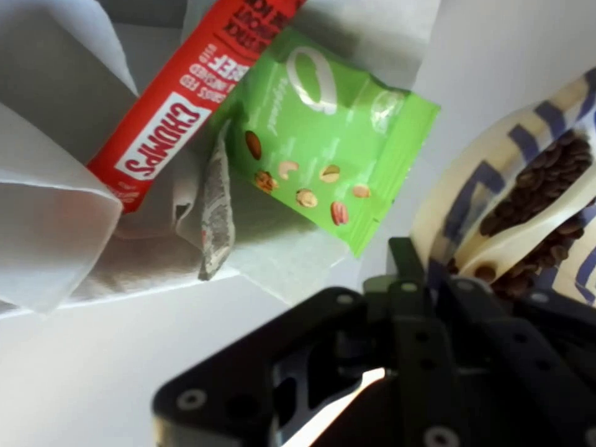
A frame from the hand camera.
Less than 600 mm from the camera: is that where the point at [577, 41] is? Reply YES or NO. YES.
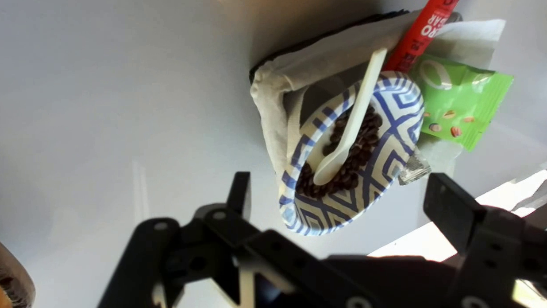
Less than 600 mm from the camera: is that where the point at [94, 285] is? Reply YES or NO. YES.
